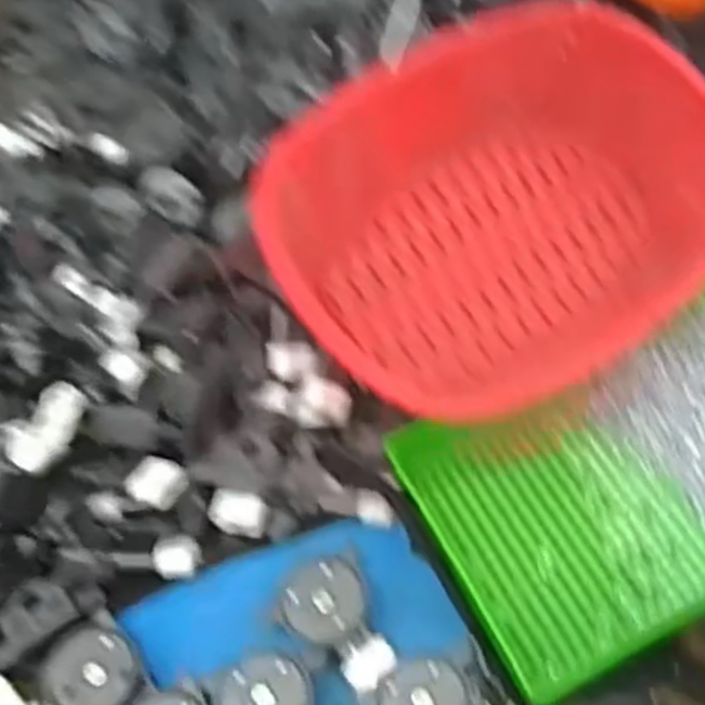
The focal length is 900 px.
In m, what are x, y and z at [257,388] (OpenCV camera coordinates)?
(-0.052, 0.020, 0.499)

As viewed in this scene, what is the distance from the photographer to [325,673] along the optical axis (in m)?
0.427

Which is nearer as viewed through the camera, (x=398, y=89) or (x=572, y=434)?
(x=572, y=434)

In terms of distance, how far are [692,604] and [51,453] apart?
0.326m

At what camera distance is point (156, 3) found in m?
0.700

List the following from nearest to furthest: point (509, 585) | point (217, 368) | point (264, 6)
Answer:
point (509, 585) → point (217, 368) → point (264, 6)

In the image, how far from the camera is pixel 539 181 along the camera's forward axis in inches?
21.49

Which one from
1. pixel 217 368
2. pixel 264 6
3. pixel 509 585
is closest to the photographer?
pixel 509 585

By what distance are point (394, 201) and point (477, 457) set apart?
0.157 meters

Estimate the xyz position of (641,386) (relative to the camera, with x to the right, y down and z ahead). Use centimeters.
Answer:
(15.8, 1.9, 47.9)

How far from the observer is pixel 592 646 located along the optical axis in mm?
415

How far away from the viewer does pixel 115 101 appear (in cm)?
66.8

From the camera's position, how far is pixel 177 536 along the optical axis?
0.476 m

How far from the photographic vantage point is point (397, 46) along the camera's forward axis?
1.857 ft

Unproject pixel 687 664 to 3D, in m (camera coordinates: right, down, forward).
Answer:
(0.160, 0.149, 0.417)

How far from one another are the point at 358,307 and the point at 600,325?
137 millimetres

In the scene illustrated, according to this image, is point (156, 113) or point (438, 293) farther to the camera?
point (156, 113)

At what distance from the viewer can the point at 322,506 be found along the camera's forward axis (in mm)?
484

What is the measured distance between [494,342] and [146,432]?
19.4cm

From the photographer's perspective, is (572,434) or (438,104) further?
(438,104)

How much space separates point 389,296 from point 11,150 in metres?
0.311

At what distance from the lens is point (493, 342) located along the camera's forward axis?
497 millimetres

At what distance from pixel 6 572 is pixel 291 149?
259 millimetres
